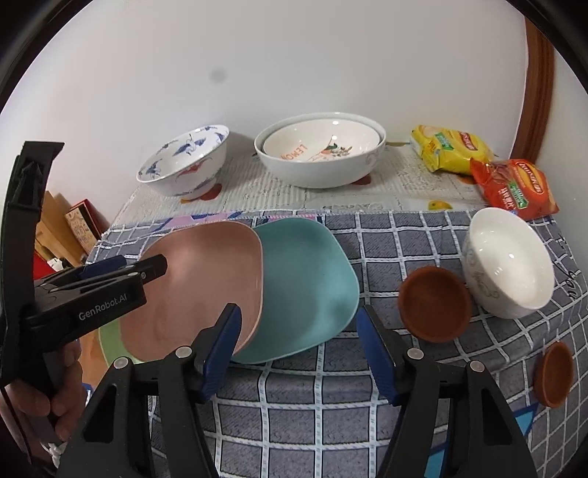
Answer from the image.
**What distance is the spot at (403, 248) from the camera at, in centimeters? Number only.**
23.3

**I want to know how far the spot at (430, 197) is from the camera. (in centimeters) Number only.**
27.8

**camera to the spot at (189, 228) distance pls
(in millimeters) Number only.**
215

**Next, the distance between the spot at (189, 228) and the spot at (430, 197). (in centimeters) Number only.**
31.1

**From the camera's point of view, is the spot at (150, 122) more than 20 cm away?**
yep

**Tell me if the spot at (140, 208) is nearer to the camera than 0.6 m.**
yep

